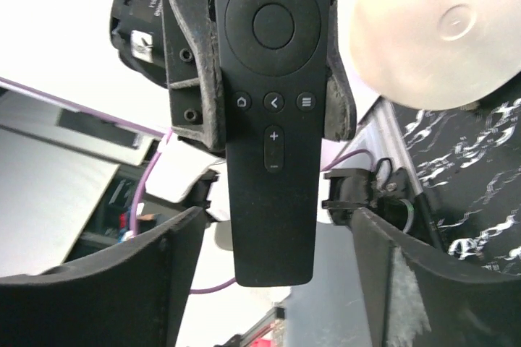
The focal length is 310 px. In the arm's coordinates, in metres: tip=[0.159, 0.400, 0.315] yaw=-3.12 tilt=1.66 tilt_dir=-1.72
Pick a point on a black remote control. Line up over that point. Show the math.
Black remote control: pixel (273, 30)
Going straight down, the gripper lands: right of the picture
Error right in the picture ≈ 0.071 m (measured parallel to the ground, though from here the point appears left of the landing spot)
Error up in the picture ≈ 0.009 m
Picture right, in the arm's axes = (cos(yaw), sin(yaw)) = (cos(-3.12), sin(-3.12)) = (-1.000, -0.022)
Picture up, in the arm's axes = (-sin(yaw), cos(yaw)) = (0.022, -1.000)
Move = error right × picture right + error up × picture up = 0.071 × (-1.000, -0.022) + 0.009 × (0.022, -1.000) = (-0.071, -0.011) m
Target = tip + move = (0.159, 0.400) + (-0.071, -0.011) = (0.088, 0.389) m
Length of the move = √((-0.071)² + (-0.011)²) = 0.072 m
Lined up to begin with (within 0.02 m)? 0.072 ≥ 0.02, so no
